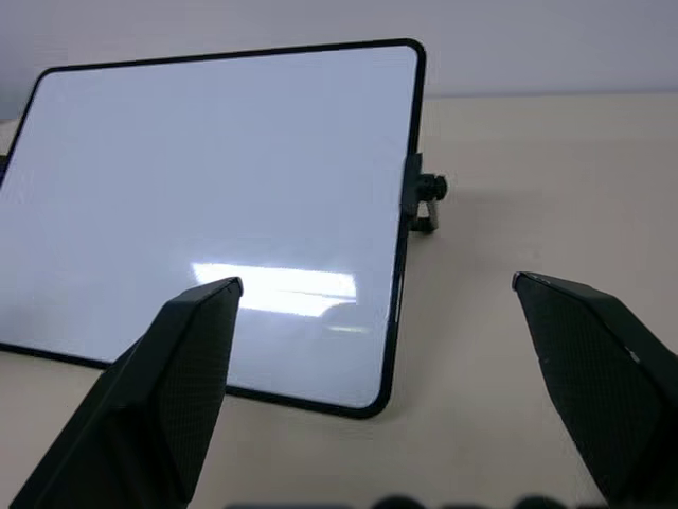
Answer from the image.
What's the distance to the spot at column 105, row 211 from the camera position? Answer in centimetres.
26.1 cm

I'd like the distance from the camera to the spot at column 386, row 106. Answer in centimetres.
23.2 cm

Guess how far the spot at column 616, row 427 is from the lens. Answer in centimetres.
6.8 cm

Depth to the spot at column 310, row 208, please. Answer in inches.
9.0 in

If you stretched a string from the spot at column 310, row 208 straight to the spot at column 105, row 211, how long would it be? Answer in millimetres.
135 mm

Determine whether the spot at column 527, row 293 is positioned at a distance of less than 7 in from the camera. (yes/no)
Yes

